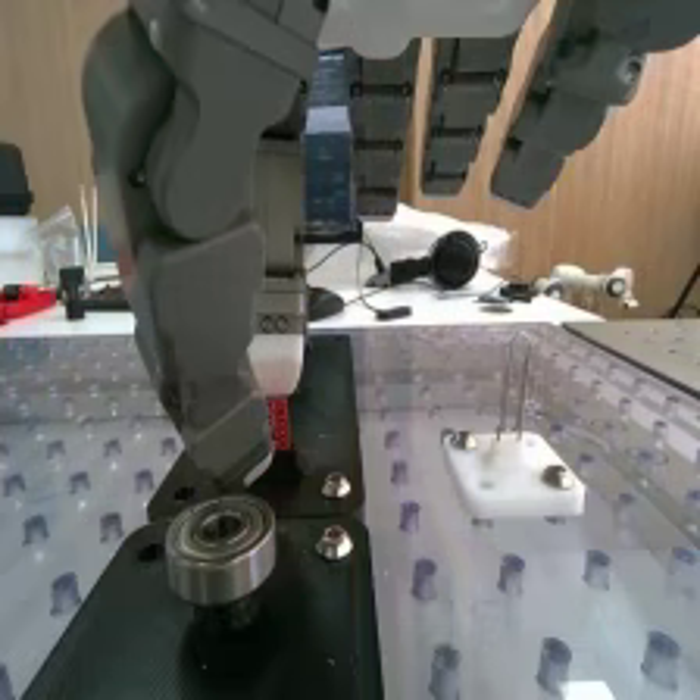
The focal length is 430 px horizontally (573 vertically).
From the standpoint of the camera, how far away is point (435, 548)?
128 millimetres

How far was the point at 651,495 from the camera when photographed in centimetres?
15.0

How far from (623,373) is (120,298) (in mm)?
854

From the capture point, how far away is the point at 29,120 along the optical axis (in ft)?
8.356

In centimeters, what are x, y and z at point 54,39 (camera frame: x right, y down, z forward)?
(-176.2, -137.1, 249.9)

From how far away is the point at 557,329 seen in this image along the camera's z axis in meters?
0.354

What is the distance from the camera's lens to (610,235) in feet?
8.863

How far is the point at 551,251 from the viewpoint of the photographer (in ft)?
8.656

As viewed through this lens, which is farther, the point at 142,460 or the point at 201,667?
the point at 142,460

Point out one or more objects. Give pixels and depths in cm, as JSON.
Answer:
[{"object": "round silver metal bearing", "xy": [223, 551], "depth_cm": 9.0}, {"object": "flat black plate", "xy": [307, 626], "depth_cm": 9.3}]

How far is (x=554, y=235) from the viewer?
2.628 meters

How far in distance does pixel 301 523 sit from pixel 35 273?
55.60 inches

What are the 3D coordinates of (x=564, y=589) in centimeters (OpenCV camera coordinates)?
(5.6, 4.9, 11.4)

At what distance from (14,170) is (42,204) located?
1813 mm

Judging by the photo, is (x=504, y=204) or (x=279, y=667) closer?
(x=279, y=667)

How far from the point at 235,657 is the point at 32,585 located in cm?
7.4

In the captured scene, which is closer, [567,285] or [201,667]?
[201,667]

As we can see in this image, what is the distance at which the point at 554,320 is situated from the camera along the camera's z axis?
2.248ft
